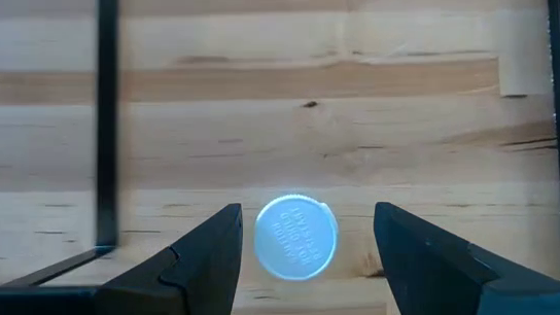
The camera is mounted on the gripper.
1. How far does the camera sit from the white-capped bottle near (296,237), in millimetres?
Approx. 103 millimeters
2. Looking at the picture, what's the actual width of the white-capped bottle near (296,237), in millimetres?
Approx. 26 millimeters
